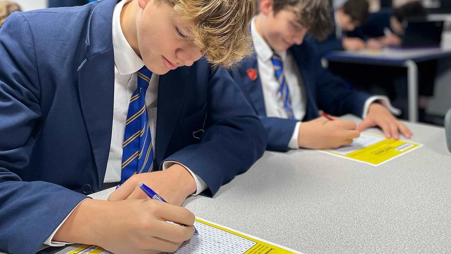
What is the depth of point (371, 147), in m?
1.30
